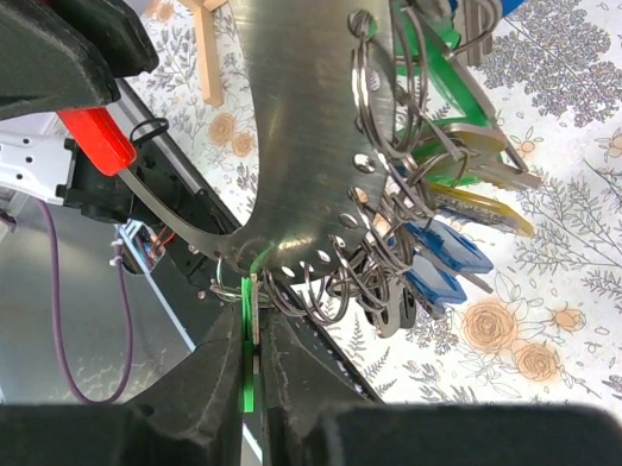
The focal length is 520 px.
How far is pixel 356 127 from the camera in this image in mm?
82

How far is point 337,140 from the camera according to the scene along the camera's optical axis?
0.280 ft

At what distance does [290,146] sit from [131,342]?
22.58 inches

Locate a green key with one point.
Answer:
(250, 356)

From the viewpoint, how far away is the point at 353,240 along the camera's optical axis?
101mm

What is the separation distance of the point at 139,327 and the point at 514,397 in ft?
1.358

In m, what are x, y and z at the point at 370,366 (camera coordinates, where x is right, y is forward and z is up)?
(0.051, 0.459, -0.118)

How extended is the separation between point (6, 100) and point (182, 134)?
0.527m

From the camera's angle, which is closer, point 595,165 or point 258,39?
point 258,39

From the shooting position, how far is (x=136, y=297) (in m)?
0.616

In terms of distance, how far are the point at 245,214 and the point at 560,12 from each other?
33.3 centimetres

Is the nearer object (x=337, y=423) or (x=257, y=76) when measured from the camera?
(x=337, y=423)

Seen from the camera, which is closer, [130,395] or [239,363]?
[239,363]

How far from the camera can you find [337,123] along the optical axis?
8.3 cm

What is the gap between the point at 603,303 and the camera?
0.386m

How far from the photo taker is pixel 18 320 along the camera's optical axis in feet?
2.422

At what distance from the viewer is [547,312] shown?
401 mm

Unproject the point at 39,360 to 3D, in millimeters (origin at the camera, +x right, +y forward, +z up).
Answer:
(-391, 696, -184)
